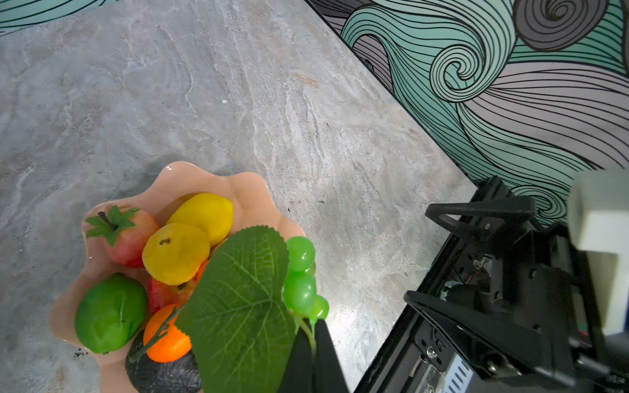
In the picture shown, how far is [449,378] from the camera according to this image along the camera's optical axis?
1.151 feet

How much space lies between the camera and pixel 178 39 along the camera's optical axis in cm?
39.9

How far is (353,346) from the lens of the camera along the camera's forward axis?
33.0 centimetres

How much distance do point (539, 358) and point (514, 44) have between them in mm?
478

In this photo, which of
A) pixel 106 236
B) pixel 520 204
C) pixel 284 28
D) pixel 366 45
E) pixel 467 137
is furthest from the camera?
pixel 366 45

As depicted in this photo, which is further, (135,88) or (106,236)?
(135,88)

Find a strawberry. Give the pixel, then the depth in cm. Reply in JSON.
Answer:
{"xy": [130, 238], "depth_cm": 21.7}

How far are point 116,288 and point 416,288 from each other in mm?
416

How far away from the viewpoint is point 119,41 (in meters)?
0.369

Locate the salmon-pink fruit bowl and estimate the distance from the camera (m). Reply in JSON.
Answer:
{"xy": [190, 174], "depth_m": 0.279}

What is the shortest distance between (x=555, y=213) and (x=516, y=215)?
0.464 meters

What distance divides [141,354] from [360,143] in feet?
1.378

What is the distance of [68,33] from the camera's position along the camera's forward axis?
1.152ft

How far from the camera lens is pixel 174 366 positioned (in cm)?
20.2

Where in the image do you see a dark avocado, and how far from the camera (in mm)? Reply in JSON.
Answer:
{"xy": [162, 374], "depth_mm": 198}

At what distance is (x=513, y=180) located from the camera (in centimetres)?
49.9

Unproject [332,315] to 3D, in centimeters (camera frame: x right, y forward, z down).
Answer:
(3.4, 33.4, 16.1)

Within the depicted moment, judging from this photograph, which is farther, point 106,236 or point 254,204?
point 254,204

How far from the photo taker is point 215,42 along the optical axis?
1.371ft

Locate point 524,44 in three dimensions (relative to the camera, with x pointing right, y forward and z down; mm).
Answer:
(363, 373, -249)
